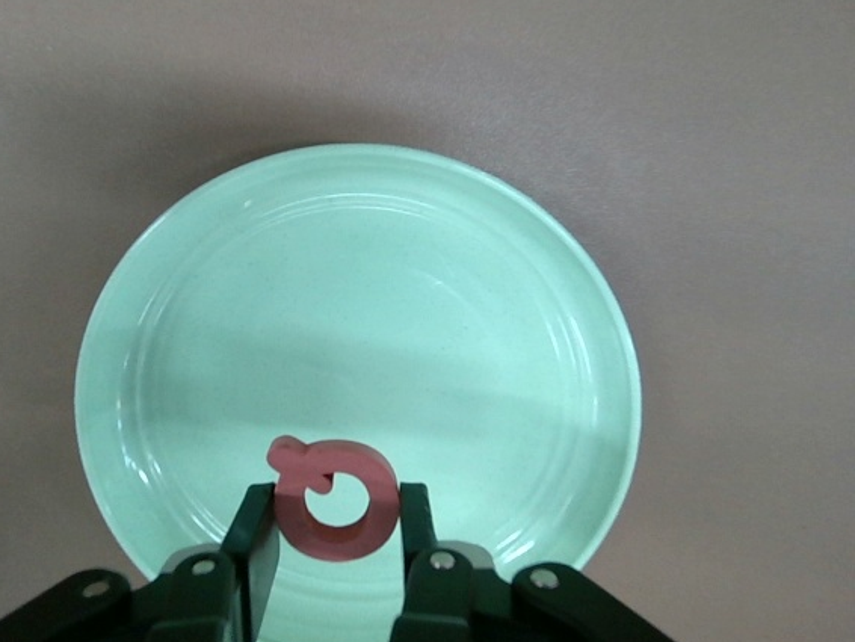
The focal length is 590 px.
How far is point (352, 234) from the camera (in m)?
0.207
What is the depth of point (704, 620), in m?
0.250
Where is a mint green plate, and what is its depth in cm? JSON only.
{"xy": [373, 295], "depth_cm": 21.3}
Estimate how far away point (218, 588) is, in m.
0.109
